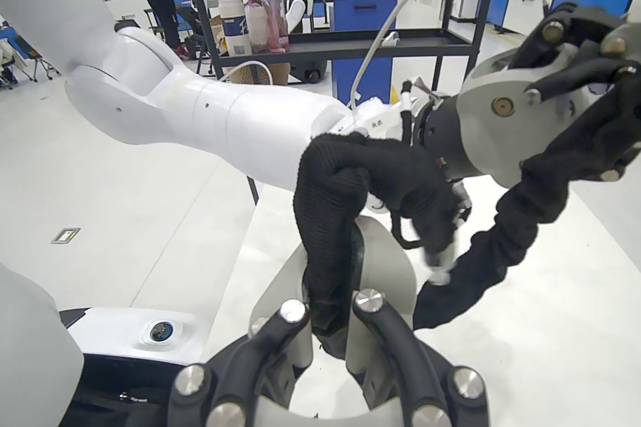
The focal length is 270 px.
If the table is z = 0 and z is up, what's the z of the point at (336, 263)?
0.239 meters.

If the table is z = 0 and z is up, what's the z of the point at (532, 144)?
0.244 meters.

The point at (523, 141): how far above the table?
0.245 meters.

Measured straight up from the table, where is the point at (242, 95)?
0.225 meters.

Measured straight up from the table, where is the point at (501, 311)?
0.000 meters.

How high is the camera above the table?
0.317 meters.

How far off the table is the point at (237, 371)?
0.246 meters.

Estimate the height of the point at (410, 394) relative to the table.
0.246 meters.

